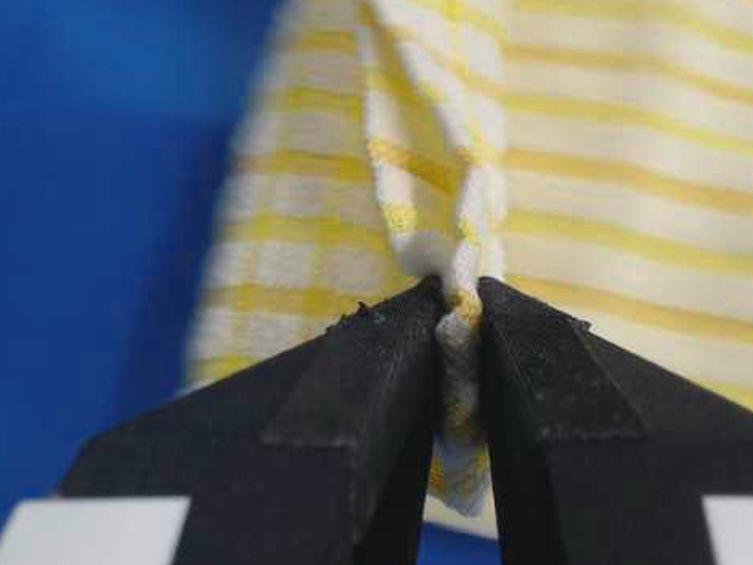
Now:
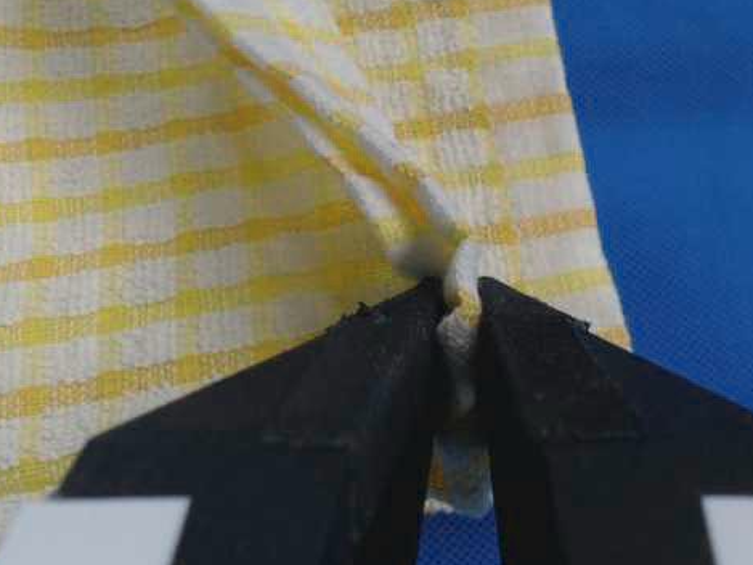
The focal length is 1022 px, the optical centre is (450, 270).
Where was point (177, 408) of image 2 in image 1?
on the gripper
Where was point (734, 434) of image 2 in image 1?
on the gripper
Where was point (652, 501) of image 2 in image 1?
on the gripper
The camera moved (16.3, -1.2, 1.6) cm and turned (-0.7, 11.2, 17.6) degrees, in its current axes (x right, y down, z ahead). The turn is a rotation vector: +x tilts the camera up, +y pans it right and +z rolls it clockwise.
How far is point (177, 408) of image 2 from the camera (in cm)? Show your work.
In image 1: it moves with the camera, so can't triangulate
Estimated depth: about 9.9 cm
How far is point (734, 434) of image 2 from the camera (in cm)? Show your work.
In image 1: it moves with the camera, so can't triangulate
Estimated depth: about 10.2 cm
